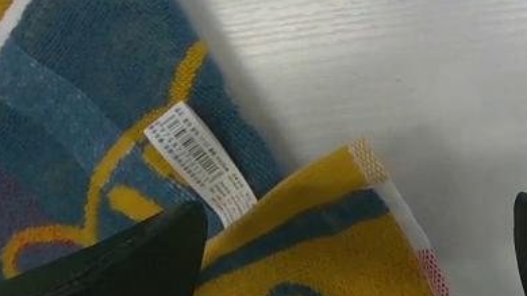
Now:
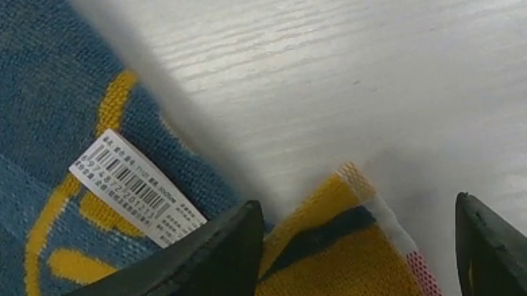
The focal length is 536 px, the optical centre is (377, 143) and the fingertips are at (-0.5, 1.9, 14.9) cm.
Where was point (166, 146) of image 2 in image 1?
[226, 114]
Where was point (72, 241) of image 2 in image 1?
[132, 181]
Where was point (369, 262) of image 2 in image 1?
[383, 249]
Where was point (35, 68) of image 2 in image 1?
[128, 22]
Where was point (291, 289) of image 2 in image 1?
[309, 260]
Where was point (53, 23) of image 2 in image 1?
out of view
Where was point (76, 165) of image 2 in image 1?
[150, 129]
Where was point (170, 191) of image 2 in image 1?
[225, 161]
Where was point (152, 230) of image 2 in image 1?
[205, 191]
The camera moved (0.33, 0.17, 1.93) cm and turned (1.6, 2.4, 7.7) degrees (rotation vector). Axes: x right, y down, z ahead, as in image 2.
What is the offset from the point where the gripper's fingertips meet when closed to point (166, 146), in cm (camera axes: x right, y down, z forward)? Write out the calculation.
Match in image 1: (226, 114)
Lens distortion: small
Without the rotation = (226, 114) rotated by (-1.6, -2.4, -7.7) degrees = (200, 151)
Shift in x = 200 - 166 = 34 px
Pixels from centre = 200 - 377 = -177 px
Depth = (focal length * move right - pixels from centre * move ahead) / shift = (536 * 0.33 - (-177) * 1.93) / 34 = (176.88 - (-341.61)) / 34 = 518.49 / 34 = 15.2 cm
Right of the camera = (x - centre x) * depth / focal length = (166 - 377) * 15.2 / 536 = -6.0 cm
Down from the camera = (y - centre y) * depth / focal length = (146 - 143) * 15.2 / 536 = 0.1 cm
Offset = (right, down, depth) - fingertips = (-6.0, 0.1, 15.2) - (-0.5, 1.9, 14.9) = (-5.5, -1.8, 0.3) cm
Between the fingers? no
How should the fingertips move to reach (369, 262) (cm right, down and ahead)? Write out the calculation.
Match in image 1: (383, 249)
Lens distortion: small
Without the rotation = (383, 249) rotated by (-1.6, -2.4, -7.7) degrees = (376, 264)
Shift in x = 376 - 369 = 7 px, too small to triangulate
Estimated depth ≈ 14.8 cm
Right of the camera = (x - centre x) * depth / focal length = (369 - 377) * 14.8 / 536 = -0.2 cm
Down from the camera = (y - centre y) * depth / focal length = (262 - 143) * 14.8 / 536 = 3.3 cm
Offset = (right, down, depth) - fingertips = (-0.2, 3.3, 14.8) - (-0.5, 1.9, 14.9) = (0.3, 1.4, -0.1) cm
Between the fingers? yes
